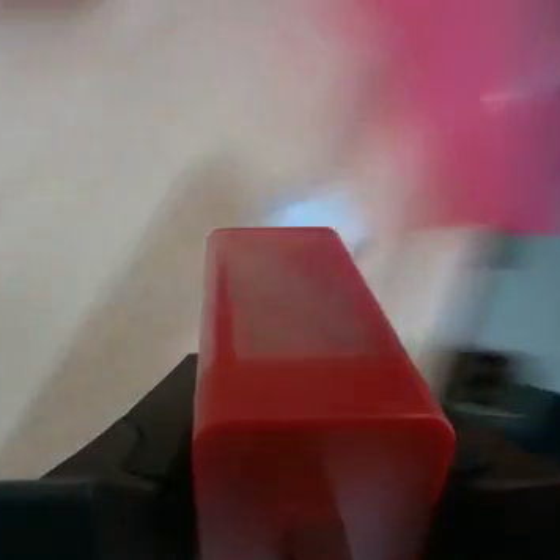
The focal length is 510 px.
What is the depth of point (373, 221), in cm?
28.1
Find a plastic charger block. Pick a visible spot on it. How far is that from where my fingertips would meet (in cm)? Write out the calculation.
Where the fingertips would meet: pixel (278, 377), depth ≈ 11.0 cm
Plastic charger block: pixel (324, 438), depth ≈ 5.8 cm
Ahead = object depth − fingertip depth = 5.8 − 11.0 = -5.2 cm
Right of the fingertips ≈ 0.0 cm
Down from the fingertips ≈ -0.2 cm
Distance = √(ahead² + right² + down²) = √((-5.2)² + 0.0² + (-0.2)²) = 5.2 cm
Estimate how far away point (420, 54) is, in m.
0.30
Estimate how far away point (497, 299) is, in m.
0.39
